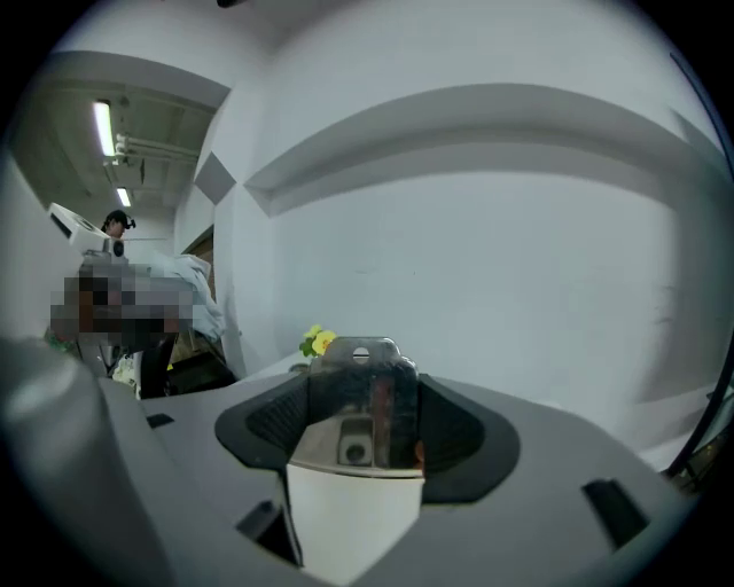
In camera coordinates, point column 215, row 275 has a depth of 80.4 centimeters.
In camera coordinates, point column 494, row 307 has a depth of 39.4 centimeters.
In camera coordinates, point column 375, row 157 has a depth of 48.3 centimeters.
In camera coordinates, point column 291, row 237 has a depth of 70.6 centimeters.
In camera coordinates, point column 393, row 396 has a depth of 8.5 centimeters.
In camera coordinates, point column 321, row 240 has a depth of 62.9 centimeters.
